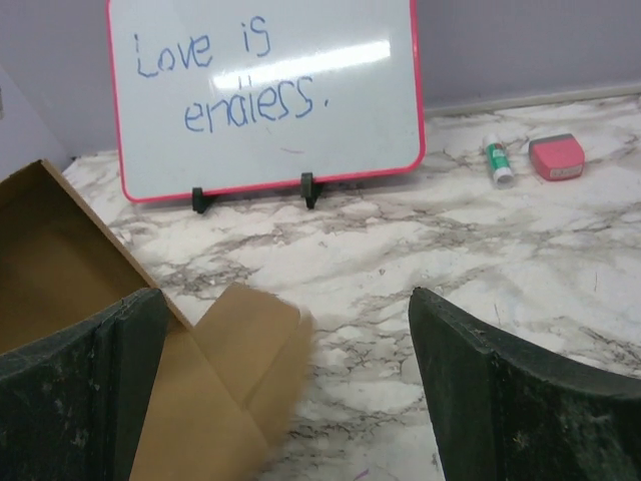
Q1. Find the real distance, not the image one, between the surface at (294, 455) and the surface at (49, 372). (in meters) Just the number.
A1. 0.272

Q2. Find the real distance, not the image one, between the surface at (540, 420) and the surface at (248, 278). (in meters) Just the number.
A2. 0.411

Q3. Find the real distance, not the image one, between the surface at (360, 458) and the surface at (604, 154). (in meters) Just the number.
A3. 0.398

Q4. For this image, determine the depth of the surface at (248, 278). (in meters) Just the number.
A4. 0.463

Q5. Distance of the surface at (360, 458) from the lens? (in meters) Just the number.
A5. 0.303

